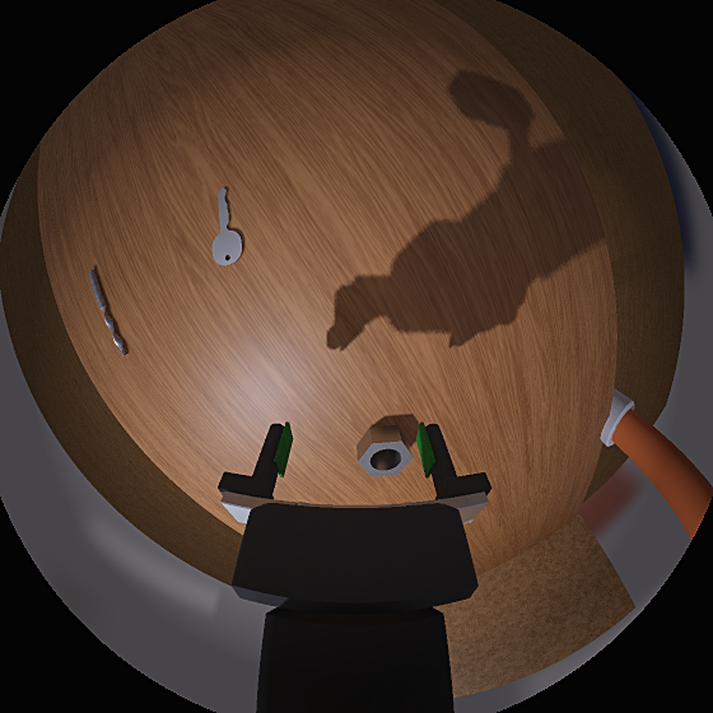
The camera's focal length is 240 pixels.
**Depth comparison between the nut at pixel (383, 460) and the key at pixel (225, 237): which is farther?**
The nut.

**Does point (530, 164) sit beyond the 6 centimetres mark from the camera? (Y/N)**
Y.

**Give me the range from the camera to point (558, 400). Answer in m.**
0.191 metres.

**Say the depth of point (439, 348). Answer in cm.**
16.4 centimetres.

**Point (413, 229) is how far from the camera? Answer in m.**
0.134 metres.

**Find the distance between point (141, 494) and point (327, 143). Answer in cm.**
295.8 centimetres.

